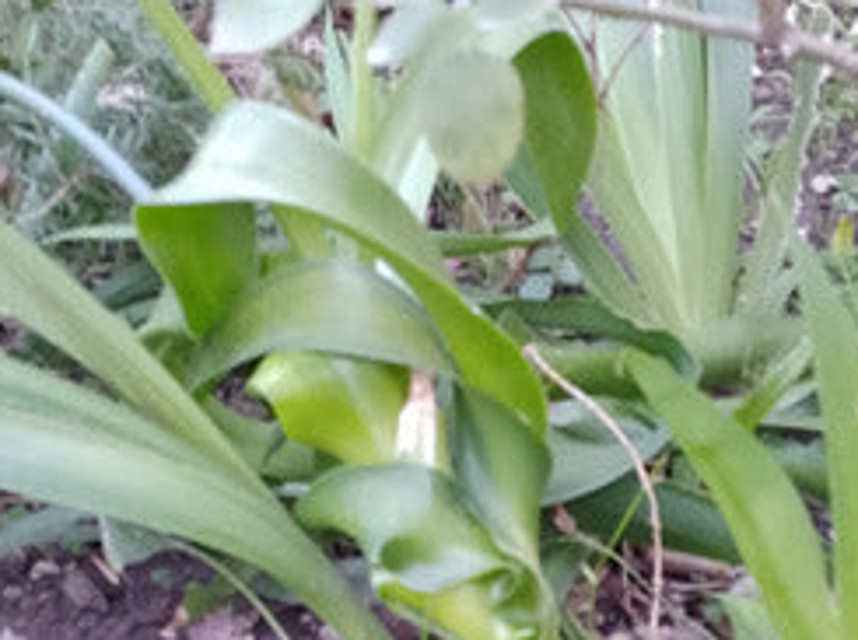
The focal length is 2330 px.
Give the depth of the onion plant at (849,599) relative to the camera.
~791 millimeters
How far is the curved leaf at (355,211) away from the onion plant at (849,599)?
~214 millimeters
